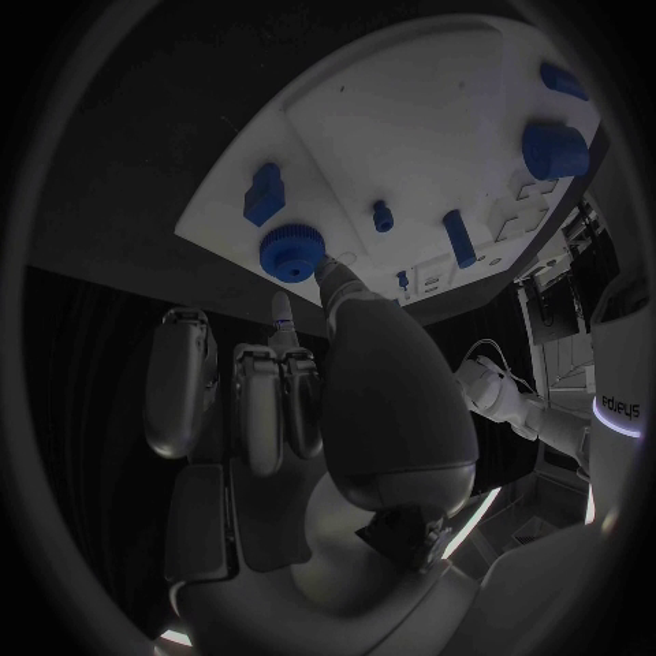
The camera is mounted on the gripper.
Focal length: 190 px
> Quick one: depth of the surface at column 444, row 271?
23cm
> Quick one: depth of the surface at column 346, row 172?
9cm
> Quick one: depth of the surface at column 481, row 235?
17cm
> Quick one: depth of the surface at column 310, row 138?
7cm
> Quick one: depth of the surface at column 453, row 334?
122cm
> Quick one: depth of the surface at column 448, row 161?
8cm
